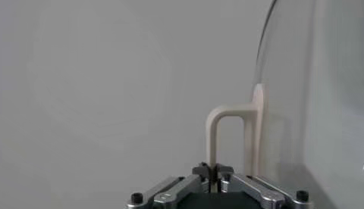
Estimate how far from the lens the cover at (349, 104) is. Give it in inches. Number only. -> 14.6
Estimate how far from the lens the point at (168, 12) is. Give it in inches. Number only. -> 22.0
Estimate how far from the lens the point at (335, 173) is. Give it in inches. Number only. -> 16.0
